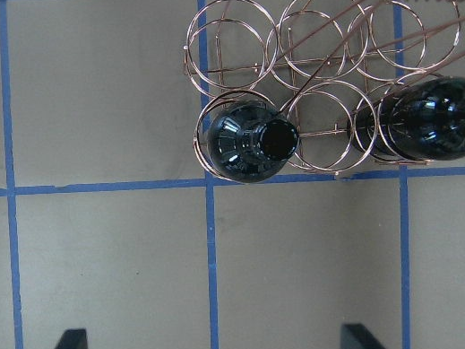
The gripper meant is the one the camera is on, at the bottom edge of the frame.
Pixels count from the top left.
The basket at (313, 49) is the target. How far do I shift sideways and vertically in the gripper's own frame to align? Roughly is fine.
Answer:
Right 15 cm, up 19 cm.
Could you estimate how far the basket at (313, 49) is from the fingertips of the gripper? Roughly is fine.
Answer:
43 cm.
